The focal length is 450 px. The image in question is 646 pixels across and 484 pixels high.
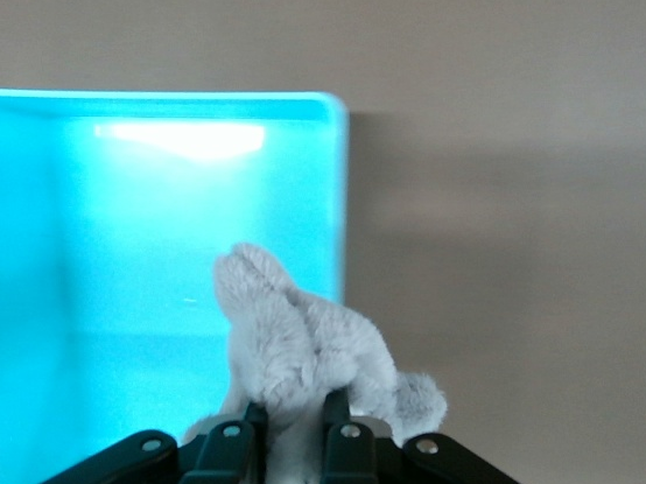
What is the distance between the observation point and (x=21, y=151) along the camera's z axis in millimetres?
328

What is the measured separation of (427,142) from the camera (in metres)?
0.34

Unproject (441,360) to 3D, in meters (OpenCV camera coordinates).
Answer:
(0.101, 0.102, 0.384)

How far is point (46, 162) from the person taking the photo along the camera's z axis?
0.35 m

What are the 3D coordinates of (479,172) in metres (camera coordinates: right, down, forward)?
(0.122, -0.054, 0.348)

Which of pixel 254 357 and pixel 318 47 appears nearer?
pixel 254 357

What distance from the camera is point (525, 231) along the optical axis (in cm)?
35.7

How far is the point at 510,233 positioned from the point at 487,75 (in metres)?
0.12

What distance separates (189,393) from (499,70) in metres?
0.36

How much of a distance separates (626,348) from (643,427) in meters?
0.08

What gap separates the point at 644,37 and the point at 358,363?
13.36 inches

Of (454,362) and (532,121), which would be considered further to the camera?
(454,362)

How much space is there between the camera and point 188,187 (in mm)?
356

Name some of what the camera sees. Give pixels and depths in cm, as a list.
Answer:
- pale grey plush toy (304, 360): 14.1 cm

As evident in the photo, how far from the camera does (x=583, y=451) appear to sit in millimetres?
401

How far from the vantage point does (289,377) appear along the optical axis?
0.14 metres

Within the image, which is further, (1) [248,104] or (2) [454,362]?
(2) [454,362]

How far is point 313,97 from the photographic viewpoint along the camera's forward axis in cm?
24.2
